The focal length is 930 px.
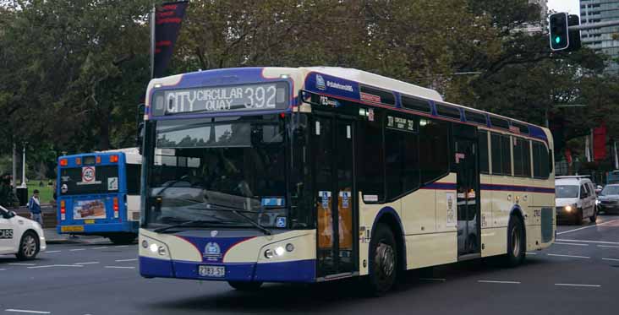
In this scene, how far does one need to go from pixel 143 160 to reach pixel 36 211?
851 inches

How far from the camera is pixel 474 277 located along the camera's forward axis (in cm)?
1638

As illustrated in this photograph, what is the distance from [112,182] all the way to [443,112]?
15.4 metres

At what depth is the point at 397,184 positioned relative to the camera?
13.4 meters

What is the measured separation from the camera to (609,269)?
17.3 m

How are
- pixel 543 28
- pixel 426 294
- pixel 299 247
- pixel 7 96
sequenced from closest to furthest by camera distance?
1. pixel 299 247
2. pixel 426 294
3. pixel 7 96
4. pixel 543 28

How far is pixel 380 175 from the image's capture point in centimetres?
1291

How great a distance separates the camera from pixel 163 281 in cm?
1548

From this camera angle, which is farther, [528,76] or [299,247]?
[528,76]

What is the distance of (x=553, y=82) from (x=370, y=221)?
43192 millimetres

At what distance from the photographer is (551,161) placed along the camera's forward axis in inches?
832

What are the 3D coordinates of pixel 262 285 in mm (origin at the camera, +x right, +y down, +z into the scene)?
(-748, 2048, 14750)

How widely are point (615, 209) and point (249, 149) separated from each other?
136ft

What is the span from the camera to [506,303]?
40.6 feet

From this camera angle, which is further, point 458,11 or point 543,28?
point 543,28

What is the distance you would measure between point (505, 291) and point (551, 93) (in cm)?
4351

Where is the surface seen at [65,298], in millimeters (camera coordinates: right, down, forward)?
(-3415, 1977, 12961)

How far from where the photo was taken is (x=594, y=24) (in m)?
22.4

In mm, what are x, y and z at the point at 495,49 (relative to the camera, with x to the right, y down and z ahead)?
(8691, -5045, 43156)

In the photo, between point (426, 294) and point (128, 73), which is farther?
point (128, 73)

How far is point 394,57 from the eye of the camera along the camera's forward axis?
3853 centimetres

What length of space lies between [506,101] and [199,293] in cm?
3912

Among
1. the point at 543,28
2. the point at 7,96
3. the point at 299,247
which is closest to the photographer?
the point at 299,247
